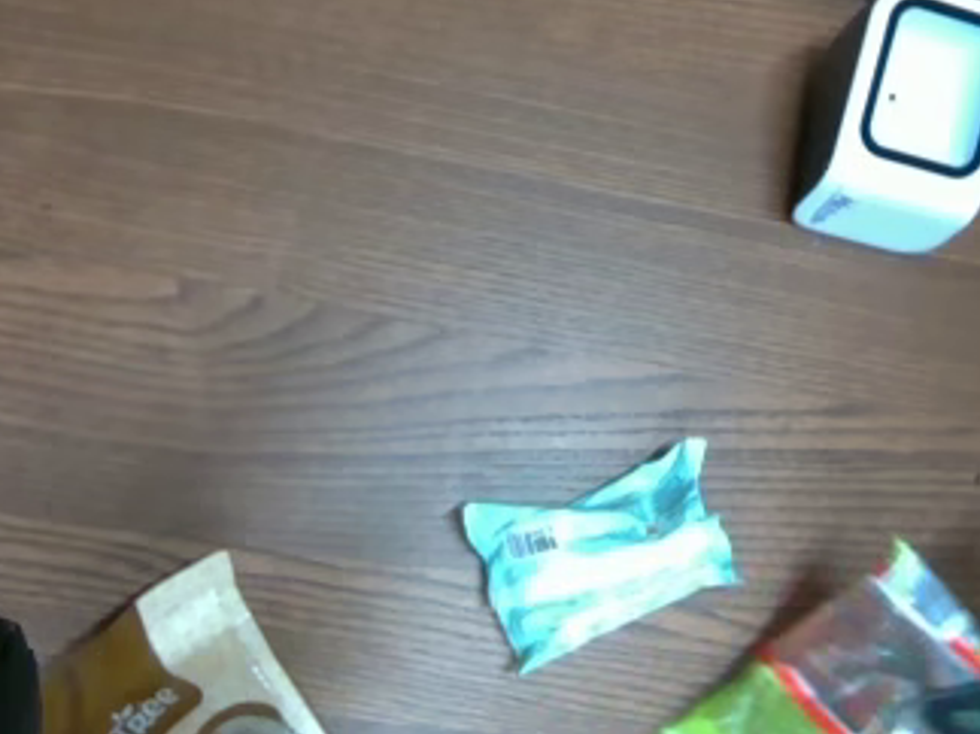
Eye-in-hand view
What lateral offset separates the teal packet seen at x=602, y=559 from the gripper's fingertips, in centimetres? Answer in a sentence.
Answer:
The TCP must translate sideways to align with the teal packet seen at x=602, y=559, by 3 cm to the right.
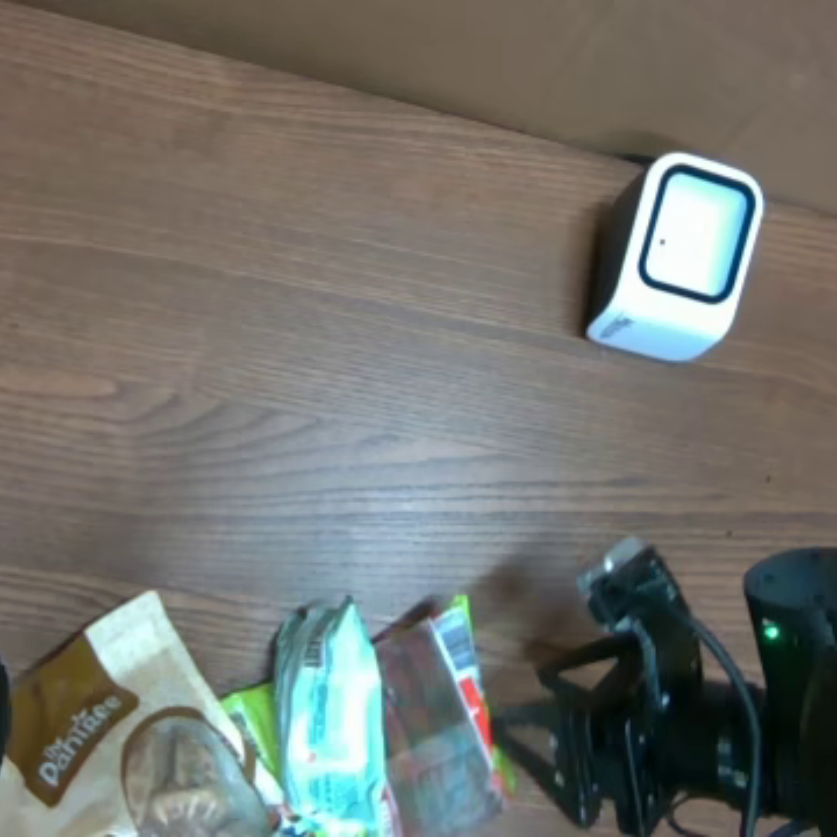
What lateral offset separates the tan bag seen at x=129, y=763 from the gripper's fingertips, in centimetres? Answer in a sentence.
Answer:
The TCP must translate sideways to align with the tan bag seen at x=129, y=763, by 15 cm to the left.
